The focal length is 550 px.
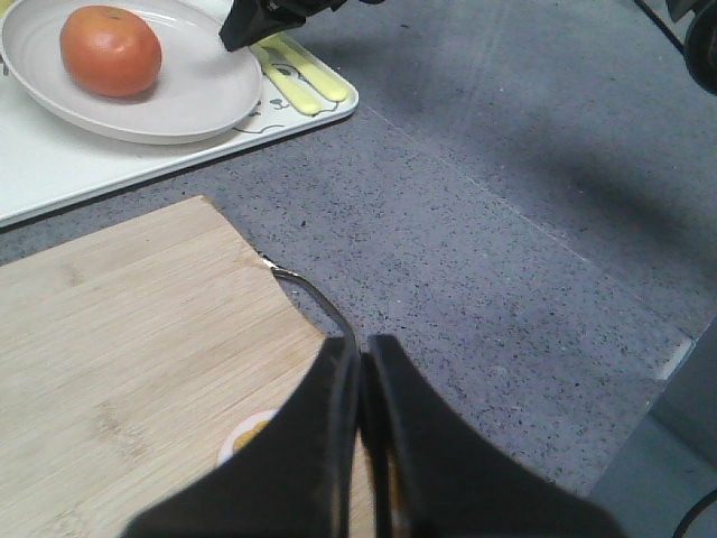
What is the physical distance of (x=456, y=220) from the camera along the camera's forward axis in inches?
16.99

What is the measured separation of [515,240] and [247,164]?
220 millimetres

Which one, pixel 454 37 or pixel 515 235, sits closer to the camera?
pixel 515 235

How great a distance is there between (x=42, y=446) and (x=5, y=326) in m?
0.073

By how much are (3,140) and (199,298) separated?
21.5cm

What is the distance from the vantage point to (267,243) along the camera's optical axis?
38.2cm

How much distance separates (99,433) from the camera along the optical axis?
0.851 feet

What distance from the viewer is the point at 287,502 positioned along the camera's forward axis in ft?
0.206

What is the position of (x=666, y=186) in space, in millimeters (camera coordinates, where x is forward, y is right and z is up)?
(514, 284, 53)

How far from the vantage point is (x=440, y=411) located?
0.087 m

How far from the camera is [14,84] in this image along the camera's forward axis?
1.490 ft

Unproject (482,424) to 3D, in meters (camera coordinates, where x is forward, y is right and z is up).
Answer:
(0.312, 0.069, -0.102)

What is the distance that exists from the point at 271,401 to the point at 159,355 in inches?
2.55

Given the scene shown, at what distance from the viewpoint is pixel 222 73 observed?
0.515 m

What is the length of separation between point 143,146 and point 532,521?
0.424 meters

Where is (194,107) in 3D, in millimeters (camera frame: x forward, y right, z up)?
(474, -142, 118)

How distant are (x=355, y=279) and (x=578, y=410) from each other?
158 mm

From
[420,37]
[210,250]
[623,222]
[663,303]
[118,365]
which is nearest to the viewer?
[118,365]

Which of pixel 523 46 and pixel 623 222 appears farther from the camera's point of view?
pixel 523 46

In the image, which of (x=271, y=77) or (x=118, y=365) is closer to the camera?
(x=118, y=365)

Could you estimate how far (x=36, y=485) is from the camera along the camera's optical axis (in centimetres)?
24.0

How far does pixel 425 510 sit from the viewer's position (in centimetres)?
6.2

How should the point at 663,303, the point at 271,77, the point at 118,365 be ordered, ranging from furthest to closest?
the point at 271,77, the point at 663,303, the point at 118,365
